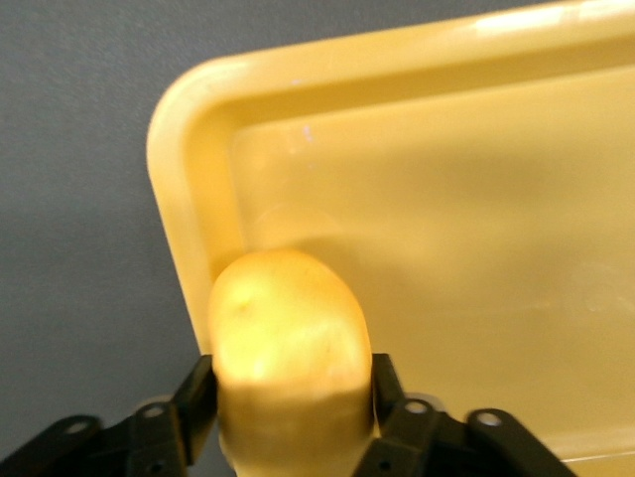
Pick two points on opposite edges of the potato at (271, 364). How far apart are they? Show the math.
Physical span ≈ 5.5 cm
Endpoints: (213, 366), (372, 361)
Span in pixels = √((372 − 213)² + (366 − 361)²) = 159 px
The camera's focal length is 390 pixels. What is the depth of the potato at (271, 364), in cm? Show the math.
Depth = focal length × physical span / span in pixels = 390 × 5.5 / 159 = 13.5 cm
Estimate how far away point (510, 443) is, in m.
0.095
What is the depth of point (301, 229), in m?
0.182
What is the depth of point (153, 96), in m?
0.166
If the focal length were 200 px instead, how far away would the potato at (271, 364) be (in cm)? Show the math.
Depth = focal length × physical span / span in pixels = 200 × 5.5 / 159 = 6.9 cm
